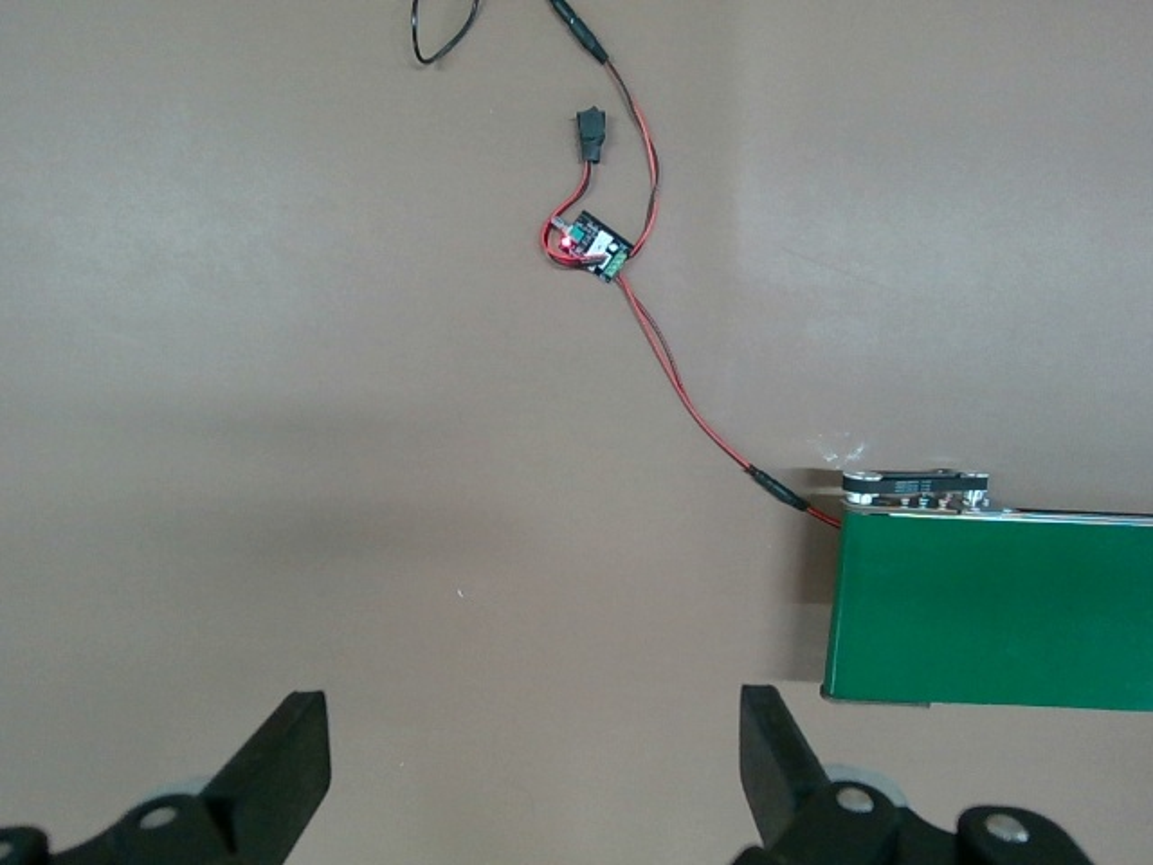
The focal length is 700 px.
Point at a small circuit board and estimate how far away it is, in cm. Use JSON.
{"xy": [595, 242], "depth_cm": 53.9}
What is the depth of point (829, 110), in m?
0.531
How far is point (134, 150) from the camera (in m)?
0.539
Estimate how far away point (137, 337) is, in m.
0.562
